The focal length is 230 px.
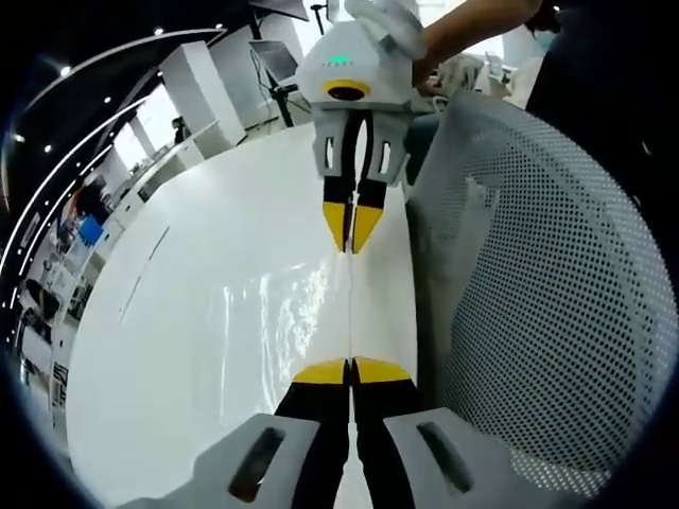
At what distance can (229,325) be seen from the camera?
0.23 m

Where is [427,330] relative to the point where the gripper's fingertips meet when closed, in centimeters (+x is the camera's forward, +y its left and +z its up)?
(6.8, -7.8, -1.9)

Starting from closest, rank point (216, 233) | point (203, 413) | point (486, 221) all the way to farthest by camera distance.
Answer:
point (486, 221) < point (203, 413) < point (216, 233)

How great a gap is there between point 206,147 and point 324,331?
4.68 metres

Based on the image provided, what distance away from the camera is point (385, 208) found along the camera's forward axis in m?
0.30

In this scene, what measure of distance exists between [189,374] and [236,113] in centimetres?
498.8

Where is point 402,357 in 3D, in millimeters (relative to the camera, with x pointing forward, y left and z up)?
(173, -48, -86)

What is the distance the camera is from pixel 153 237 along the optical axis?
1.544ft

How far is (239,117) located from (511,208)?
552.8 cm

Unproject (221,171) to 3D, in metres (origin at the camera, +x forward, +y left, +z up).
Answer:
(0.604, 0.399, 0.271)

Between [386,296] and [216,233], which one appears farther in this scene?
[216,233]

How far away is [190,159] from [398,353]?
3.46m

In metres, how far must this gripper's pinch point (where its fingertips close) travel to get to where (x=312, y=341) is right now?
0.09

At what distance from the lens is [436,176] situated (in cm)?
22.1

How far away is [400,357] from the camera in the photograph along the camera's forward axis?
0.570 feet

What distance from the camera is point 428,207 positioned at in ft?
0.77

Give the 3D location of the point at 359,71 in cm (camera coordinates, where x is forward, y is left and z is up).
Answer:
(8.7, -0.7, 9.5)

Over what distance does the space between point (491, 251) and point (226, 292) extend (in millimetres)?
296

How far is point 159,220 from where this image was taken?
538 mm

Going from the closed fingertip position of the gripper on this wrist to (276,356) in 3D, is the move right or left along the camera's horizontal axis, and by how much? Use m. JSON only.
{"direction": "left", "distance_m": 0.066}

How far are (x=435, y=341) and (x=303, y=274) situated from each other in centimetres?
16.0

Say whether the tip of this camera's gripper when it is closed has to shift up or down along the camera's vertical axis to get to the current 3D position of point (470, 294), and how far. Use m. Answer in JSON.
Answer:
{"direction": "up", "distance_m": 0.022}

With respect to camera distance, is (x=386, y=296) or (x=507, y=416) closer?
(x=507, y=416)

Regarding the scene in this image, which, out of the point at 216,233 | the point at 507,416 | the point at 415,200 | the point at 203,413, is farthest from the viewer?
the point at 216,233

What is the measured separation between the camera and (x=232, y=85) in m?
3.32

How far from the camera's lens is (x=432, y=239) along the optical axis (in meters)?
0.22

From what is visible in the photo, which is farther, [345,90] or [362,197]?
[362,197]
